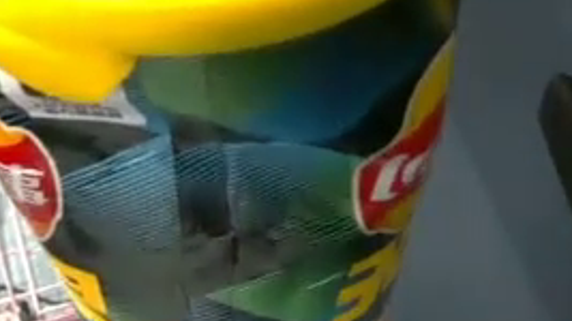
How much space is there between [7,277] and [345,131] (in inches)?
50.28

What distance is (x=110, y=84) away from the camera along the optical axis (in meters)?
0.07

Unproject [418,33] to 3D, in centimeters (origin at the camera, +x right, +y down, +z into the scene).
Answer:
(1.5, -1.4, 8.0)

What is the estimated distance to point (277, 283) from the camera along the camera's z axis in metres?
0.11

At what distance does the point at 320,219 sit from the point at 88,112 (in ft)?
0.12

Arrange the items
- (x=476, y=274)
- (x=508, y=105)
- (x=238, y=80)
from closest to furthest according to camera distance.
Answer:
(x=238, y=80) → (x=476, y=274) → (x=508, y=105)

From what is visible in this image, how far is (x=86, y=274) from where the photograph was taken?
0.11 meters

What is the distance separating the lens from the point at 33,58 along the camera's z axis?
71 millimetres

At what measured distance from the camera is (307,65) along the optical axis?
2.94 inches

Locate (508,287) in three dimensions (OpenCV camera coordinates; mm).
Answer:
(81, 47, 272)

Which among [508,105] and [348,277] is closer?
[348,277]

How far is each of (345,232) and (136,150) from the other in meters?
0.04

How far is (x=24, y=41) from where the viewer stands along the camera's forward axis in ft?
0.23

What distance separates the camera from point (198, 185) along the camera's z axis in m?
0.09

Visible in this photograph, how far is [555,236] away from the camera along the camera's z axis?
0.945ft

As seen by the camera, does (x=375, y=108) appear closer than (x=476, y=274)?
Yes

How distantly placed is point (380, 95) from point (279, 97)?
0.01 metres

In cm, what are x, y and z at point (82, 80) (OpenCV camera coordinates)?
(-2.2, -0.8, 7.3)

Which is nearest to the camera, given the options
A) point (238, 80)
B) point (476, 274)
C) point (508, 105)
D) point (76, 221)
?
point (238, 80)

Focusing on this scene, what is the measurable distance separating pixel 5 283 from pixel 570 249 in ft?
3.73

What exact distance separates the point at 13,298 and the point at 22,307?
28 millimetres

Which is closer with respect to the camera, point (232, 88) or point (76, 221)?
point (232, 88)

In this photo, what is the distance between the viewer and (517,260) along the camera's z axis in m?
0.28
